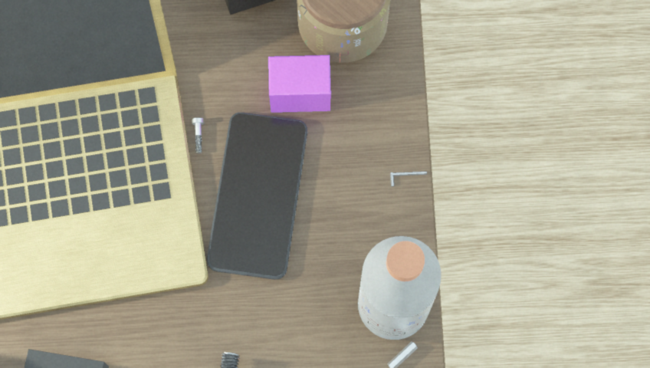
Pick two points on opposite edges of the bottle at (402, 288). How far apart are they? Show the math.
Physical span ≈ 6.3 cm
Edges: (361, 281), (436, 294)
Span in the image = √((436 − 361)² + (294 − 281)²) = 76 px
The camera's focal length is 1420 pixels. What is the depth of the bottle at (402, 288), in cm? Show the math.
Depth = focal length × physical span / span in the image = 1420 × 6.3 / 76 = 117.7 cm
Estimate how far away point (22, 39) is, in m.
1.27
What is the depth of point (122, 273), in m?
1.30
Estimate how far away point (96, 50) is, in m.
1.30
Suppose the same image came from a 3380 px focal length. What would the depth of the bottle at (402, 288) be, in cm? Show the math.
Depth = focal length × physical span / span in the image = 3380 × 6.3 / 76 = 280.2 cm
